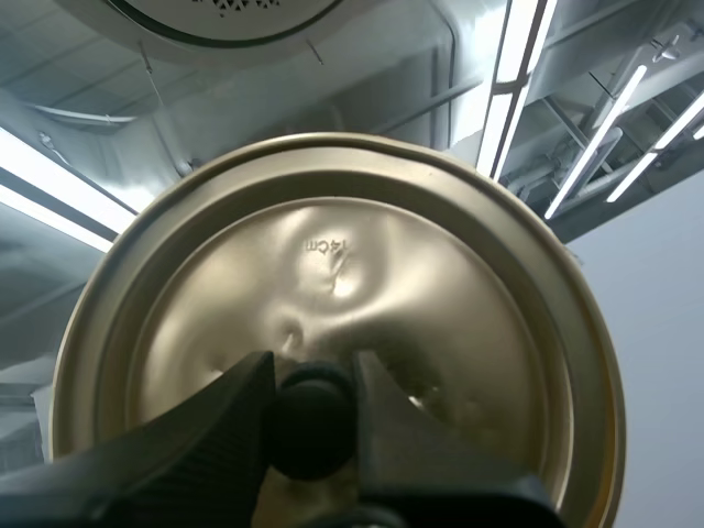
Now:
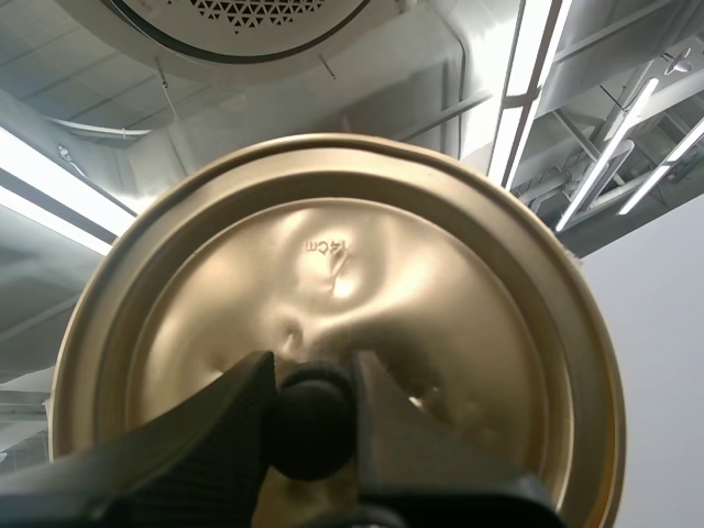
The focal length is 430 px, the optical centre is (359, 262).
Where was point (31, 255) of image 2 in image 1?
[15, 246]
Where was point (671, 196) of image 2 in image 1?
[657, 183]
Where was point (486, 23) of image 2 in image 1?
[477, 9]
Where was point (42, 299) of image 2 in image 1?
[27, 290]
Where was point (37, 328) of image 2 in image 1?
[23, 319]
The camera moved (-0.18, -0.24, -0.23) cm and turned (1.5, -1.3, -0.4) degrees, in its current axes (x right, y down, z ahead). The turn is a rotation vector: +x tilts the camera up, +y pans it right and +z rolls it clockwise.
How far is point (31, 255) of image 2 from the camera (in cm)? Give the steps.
Match in image 1: (15, 246)
Lens distortion: small
Corrected for the turn = (15, 246) rotated by (-1.5, 1.3, 0.4) degrees = (31, 255)
Parallax in x = 31 - 31 = 0 px, too small to triangulate
Depth by eye ~ 182.5 cm
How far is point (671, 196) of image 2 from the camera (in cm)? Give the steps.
Match in image 1: (657, 183)
Lens distortion: small
Corrected for the turn = (657, 183) rotated by (-1.5, 1.3, 0.4) degrees = (671, 196)
Parallax in x = 671 - 671 = 0 px, too small to triangulate
Depth by eye ~ 368.7 cm
